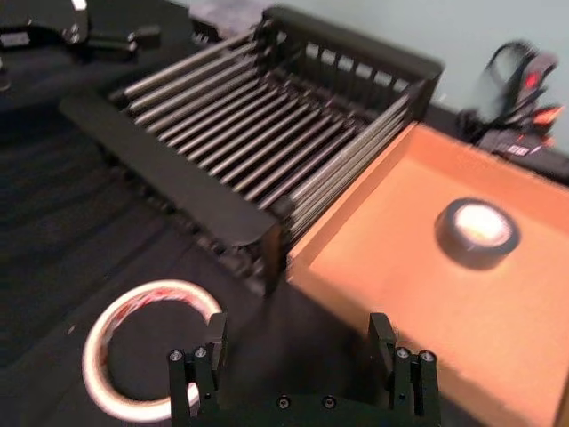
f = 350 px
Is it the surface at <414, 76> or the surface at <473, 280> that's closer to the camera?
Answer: the surface at <473, 280>
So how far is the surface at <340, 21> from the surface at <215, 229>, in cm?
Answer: 38.7 cm
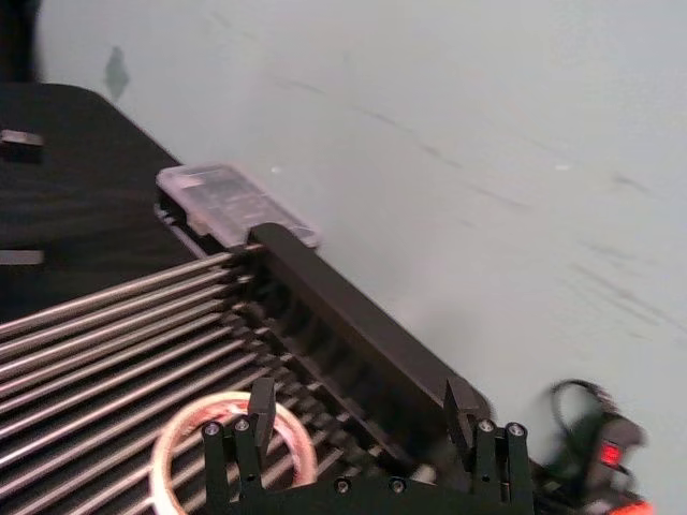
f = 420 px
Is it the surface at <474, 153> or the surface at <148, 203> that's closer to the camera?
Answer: the surface at <474, 153>
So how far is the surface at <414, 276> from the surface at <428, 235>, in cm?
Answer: 4.0 cm
